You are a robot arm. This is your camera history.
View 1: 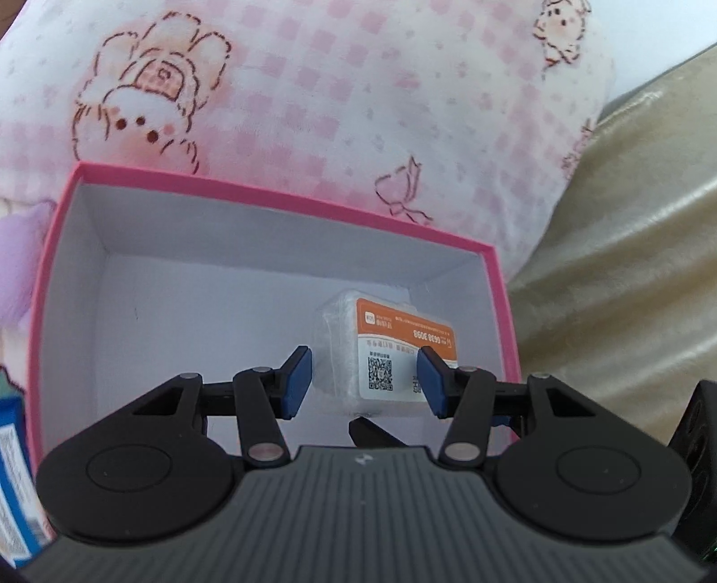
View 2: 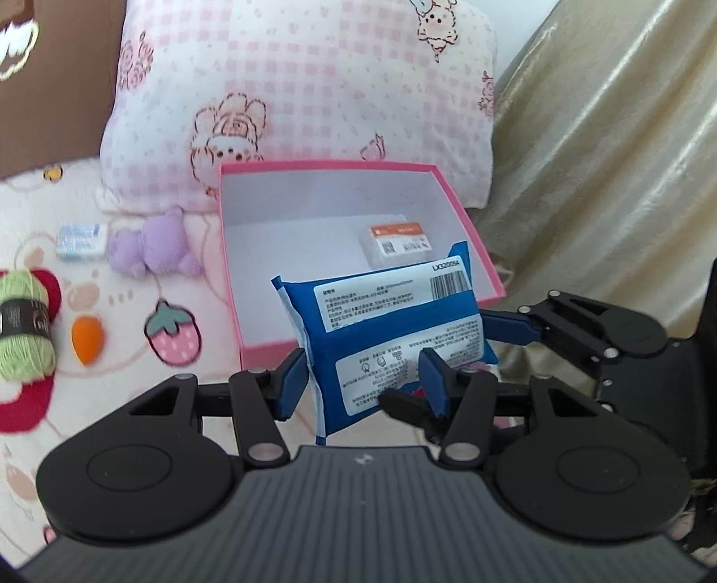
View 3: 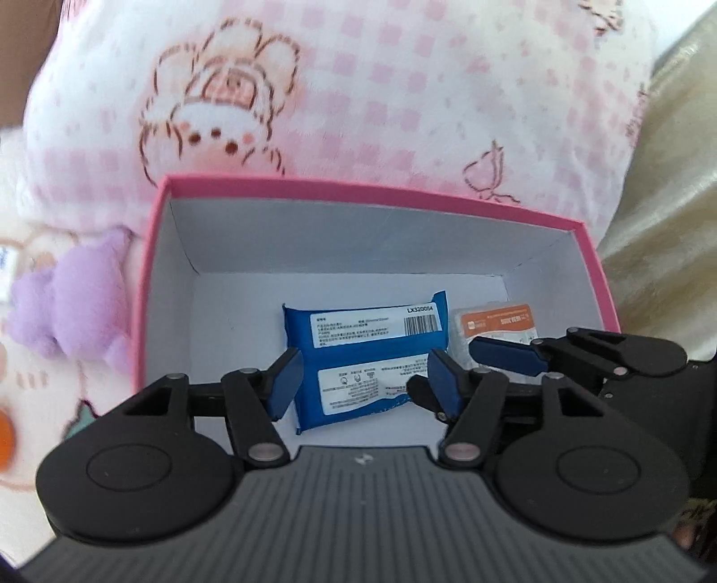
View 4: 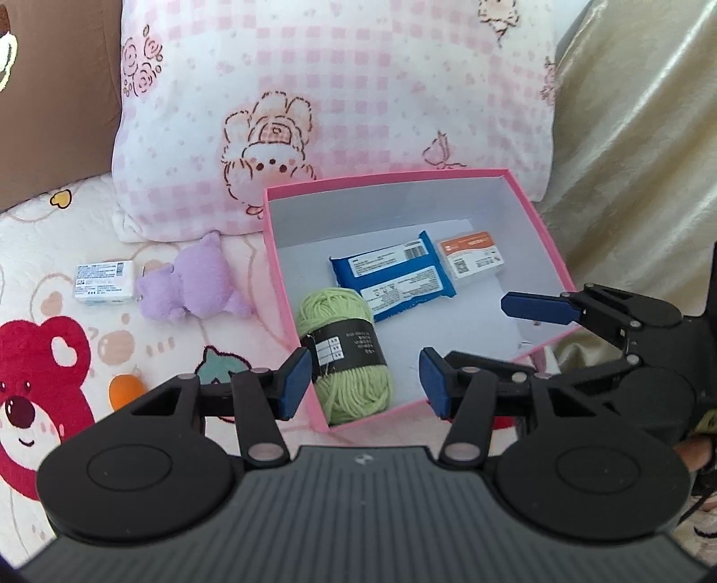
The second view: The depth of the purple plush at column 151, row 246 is 32.8 cm.
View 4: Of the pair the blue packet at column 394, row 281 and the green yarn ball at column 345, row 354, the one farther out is the blue packet.
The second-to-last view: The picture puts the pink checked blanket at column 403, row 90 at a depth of 20.5 cm.
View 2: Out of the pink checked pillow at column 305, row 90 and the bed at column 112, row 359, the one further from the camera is the pink checked pillow.
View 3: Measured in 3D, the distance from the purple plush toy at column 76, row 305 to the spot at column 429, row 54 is 28.5 cm.
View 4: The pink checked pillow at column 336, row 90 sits 32.2 cm from the camera.
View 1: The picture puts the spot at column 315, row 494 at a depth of 5.0 cm.
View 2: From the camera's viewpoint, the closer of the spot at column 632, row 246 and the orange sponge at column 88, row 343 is the orange sponge at column 88, row 343.
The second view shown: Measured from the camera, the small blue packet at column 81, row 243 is 30.7 cm away.
